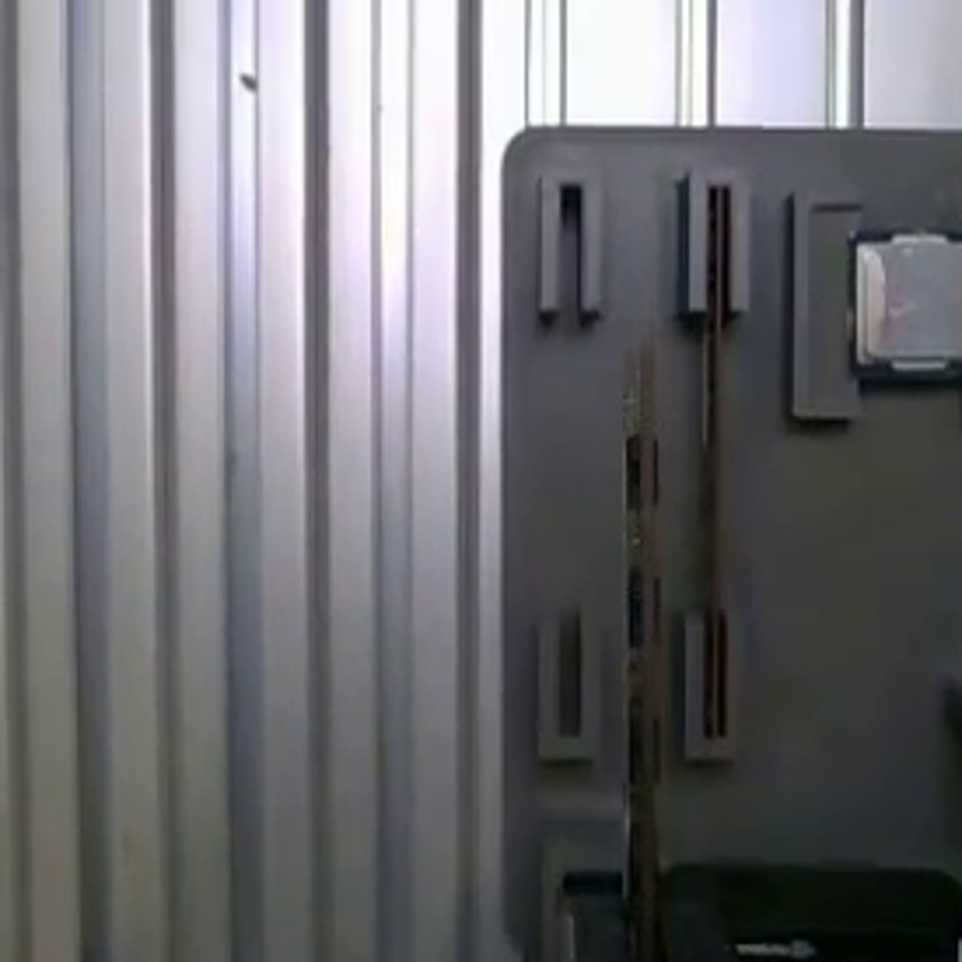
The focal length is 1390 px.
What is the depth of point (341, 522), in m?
0.360
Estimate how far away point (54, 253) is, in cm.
35.4
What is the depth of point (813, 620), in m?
0.358
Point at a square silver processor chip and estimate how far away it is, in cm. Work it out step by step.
Position in the image: (925, 285)
Endpoints: (921, 236), (921, 372)
Size in the image = 372 - 236 = 136 px
Actual size ≈ 3.4 cm
Depth = focal length * actual size / size in the image = 1390 * 3.4 / 136 = 34.8 cm
